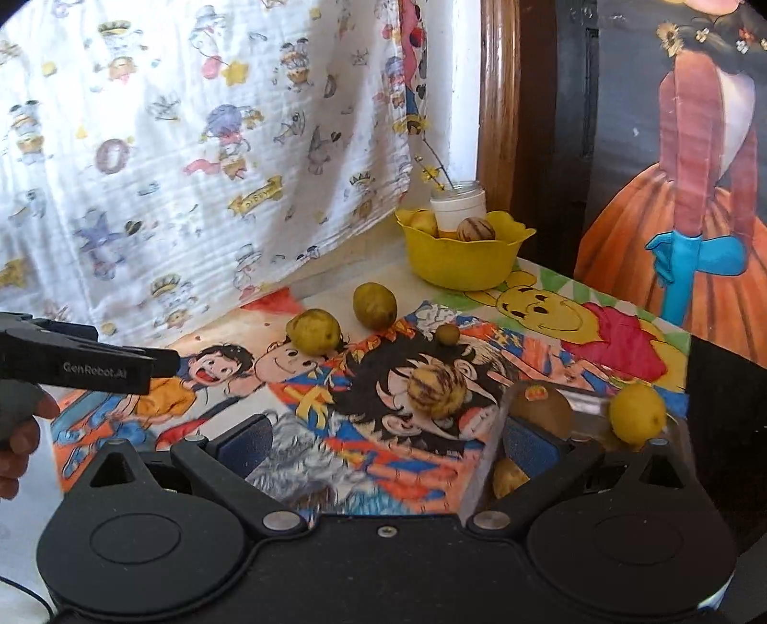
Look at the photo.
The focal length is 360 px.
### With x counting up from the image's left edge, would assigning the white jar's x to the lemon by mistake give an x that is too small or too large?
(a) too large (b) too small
(b) too small

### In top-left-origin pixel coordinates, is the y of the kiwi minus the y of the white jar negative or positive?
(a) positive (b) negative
(a) positive

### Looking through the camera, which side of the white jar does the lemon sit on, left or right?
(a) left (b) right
(b) right

